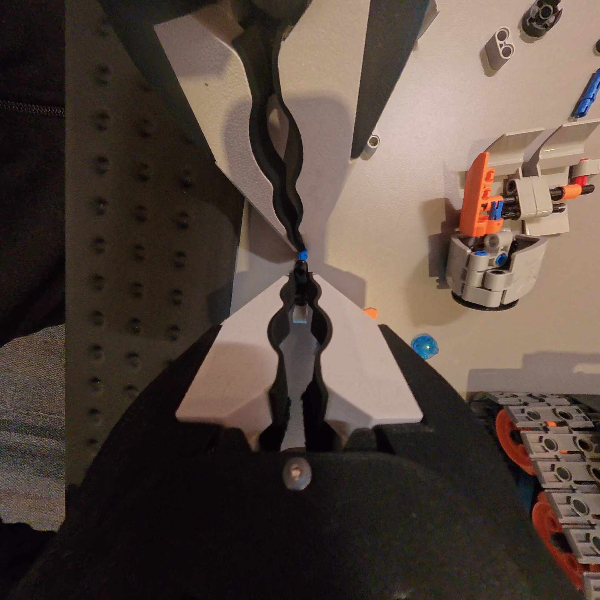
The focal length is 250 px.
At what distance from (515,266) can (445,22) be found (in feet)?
0.46

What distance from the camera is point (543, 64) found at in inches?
5.43

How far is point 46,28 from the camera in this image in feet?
0.46

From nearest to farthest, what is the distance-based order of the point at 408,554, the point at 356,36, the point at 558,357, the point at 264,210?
the point at 408,554 < the point at 356,36 < the point at 264,210 < the point at 558,357

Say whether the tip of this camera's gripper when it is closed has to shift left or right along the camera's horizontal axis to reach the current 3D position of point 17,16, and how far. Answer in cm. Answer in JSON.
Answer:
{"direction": "left", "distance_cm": 15.2}

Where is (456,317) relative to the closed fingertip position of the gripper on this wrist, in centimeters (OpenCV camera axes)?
(10.0, 2.6, 1.0)

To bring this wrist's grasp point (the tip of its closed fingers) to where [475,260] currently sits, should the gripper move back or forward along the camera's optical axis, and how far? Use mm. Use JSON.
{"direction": "back", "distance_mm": 37}

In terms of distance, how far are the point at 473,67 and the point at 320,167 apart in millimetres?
124

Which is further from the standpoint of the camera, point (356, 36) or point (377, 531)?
point (356, 36)

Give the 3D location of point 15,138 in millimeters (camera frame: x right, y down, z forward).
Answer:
(-164, -93, 145)

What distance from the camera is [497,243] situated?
0.369 ft

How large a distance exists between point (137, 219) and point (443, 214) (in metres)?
0.18

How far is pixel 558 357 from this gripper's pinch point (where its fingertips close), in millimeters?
175

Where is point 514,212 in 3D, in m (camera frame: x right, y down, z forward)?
(0.118, -0.048, 0.138)

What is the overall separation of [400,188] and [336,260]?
0.06 m

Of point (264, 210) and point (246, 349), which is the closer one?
point (246, 349)

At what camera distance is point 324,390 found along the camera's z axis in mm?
71

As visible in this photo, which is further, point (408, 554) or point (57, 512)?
point (57, 512)

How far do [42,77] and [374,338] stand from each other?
0.23 m

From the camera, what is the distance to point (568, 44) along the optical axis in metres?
0.14

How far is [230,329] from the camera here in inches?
3.59

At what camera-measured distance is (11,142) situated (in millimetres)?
144

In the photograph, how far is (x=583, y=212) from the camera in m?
0.15

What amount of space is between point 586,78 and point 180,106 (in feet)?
0.69

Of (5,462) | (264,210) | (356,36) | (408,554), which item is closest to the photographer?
(408,554)

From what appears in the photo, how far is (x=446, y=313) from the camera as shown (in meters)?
0.16

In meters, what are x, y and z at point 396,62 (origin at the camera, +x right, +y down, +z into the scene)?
(0.027, -0.066, 0.070)
